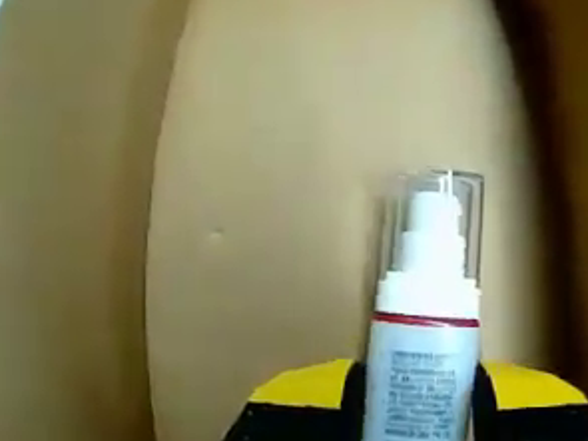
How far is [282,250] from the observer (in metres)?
0.142

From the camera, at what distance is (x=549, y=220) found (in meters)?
0.124

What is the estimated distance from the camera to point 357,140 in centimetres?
14.3

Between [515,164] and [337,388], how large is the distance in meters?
0.096

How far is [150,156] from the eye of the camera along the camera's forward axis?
0.154 meters

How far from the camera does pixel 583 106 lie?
0.103 meters

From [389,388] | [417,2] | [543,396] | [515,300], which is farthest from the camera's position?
[417,2]

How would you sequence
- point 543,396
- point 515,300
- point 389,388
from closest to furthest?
point 543,396
point 389,388
point 515,300

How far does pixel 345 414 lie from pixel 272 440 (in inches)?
0.77

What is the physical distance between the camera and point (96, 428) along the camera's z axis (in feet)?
0.355

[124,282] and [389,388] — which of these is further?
[124,282]

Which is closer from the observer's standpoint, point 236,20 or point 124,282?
point 124,282

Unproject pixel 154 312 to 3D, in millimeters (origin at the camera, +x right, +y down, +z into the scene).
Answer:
(-54, 35, 150)

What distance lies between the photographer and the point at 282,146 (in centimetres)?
14.8

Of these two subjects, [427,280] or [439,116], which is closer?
[427,280]

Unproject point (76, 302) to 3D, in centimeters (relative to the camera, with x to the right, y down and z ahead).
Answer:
(-6.5, 2.5, 11.0)

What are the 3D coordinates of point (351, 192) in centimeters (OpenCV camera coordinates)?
(1.9, -0.9, 14.0)

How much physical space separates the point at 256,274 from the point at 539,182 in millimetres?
103

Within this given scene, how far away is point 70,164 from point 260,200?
0.066 metres

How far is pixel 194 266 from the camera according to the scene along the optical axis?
0.148 metres

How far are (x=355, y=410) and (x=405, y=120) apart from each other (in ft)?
0.317

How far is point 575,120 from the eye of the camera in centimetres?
11.0

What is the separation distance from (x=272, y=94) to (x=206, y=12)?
0.187 ft
